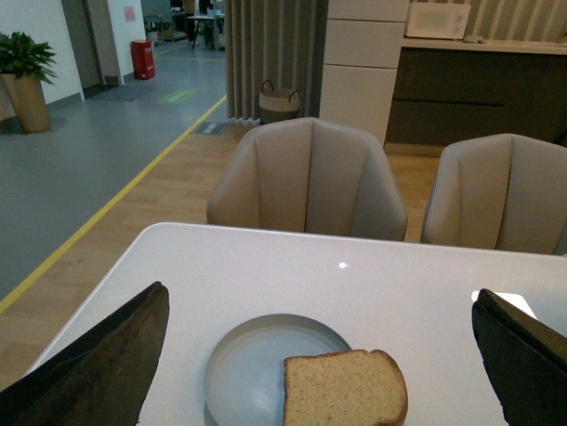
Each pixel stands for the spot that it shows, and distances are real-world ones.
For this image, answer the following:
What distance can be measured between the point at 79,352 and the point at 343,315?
542mm

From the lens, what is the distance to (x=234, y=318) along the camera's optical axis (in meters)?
0.570

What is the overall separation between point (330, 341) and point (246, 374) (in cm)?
12.3

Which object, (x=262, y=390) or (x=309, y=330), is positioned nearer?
(x=262, y=390)

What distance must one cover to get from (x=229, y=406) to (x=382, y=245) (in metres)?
0.475

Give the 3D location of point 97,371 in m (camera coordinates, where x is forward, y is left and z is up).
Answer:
(0.068, 0.035, -0.030)

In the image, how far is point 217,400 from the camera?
1.454ft

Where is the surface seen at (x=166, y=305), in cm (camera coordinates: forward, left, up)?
(9.8, 3.1, -2.5)

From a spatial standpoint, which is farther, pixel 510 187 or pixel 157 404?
pixel 510 187

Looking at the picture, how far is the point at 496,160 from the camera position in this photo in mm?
877

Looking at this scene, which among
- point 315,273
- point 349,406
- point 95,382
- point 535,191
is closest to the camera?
point 95,382

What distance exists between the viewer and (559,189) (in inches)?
34.13

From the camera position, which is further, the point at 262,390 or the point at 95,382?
the point at 262,390

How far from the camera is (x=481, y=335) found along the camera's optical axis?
0.315ft

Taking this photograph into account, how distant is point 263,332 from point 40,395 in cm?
49.5

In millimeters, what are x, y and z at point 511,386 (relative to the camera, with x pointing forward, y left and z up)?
(82, -51, -39)

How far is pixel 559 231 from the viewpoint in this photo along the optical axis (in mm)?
890

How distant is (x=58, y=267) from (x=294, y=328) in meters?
1.664

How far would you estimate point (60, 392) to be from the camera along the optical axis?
62 millimetres

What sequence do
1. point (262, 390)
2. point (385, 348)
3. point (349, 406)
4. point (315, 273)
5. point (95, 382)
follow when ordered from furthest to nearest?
point (315, 273) → point (385, 348) → point (262, 390) → point (349, 406) → point (95, 382)

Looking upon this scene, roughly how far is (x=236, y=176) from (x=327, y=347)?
1.600 ft

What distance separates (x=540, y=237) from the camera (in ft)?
2.939

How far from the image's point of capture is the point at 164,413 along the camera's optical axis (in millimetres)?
429
